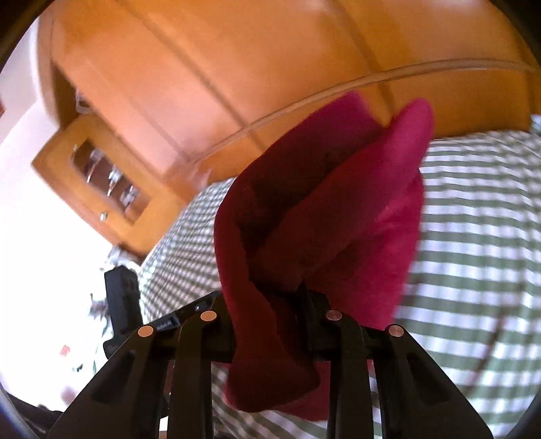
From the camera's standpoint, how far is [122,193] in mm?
2048

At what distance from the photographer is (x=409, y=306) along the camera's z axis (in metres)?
0.174

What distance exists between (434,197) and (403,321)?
17.3 cm

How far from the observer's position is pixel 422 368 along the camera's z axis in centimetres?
4.5

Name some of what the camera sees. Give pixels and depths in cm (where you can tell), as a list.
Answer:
- green-checked cover (473, 236)
- wooden panelled wall (236, 84): 41.2 cm
- cloth (338, 209)

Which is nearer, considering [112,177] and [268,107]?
[268,107]

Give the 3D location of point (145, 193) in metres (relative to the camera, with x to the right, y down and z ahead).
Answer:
(-1.354, -0.361, 1.991)

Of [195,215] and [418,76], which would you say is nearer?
[418,76]

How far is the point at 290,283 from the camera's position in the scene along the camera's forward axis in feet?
0.323

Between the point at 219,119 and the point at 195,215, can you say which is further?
the point at 195,215

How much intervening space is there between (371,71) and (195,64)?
41.0cm

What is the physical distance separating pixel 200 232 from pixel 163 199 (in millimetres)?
1827

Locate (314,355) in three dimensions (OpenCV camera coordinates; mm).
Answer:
(17, 48, 67)

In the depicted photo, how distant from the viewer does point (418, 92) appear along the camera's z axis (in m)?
0.250

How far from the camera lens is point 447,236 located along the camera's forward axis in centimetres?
18.4

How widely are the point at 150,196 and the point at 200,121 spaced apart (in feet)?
5.933

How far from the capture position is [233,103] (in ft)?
1.535

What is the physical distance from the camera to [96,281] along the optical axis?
1.652 meters
